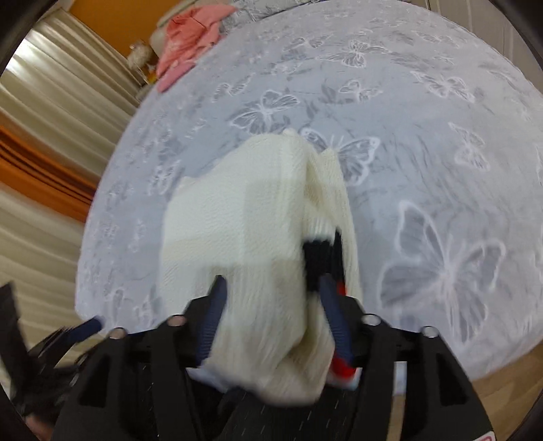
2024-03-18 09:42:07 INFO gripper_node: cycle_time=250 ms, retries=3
### How far back is the spot at pixel 116,100 relative to the spot at pixel 235,172, as seen by the camera? In millimetres, please.
1124 mm.

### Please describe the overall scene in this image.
A cream-coloured piece of fabric lies loosely folded on a grey surface decorated with butterfly outlines, with black and red material partly visible beside it. Dark gripper parts extend into the lower edge of the view. A crumpled coral-pink cloth and pale, pleated drapery appear toward the upper left.

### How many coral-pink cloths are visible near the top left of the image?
One cloth.

### How much distance separates the camera from the point seen at 265,237? In millimetres, please.
167 mm.

### Camera-to-spot at pixel 260,117 range? In millimetres, please.
347 mm.

### From the camera, how far is the spot at pixel 377,117? In millimetres, please.
243 mm.

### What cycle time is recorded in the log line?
The recorded cycle time is 250 ms.

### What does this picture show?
The picture shows a cream cloth resting on a grey, butterfly-patterned surface, with black gripper parts in the foreground.

